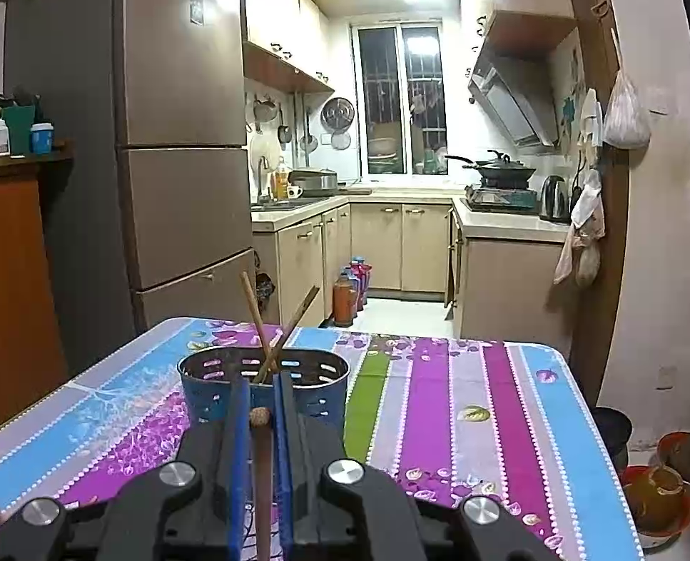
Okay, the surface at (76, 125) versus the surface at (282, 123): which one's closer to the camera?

surface at (76, 125)

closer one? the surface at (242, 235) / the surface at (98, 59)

surface at (98, 59)

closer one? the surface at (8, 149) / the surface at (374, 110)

surface at (8, 149)

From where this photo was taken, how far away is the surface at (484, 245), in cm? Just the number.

169

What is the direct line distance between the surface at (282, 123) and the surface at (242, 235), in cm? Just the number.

221

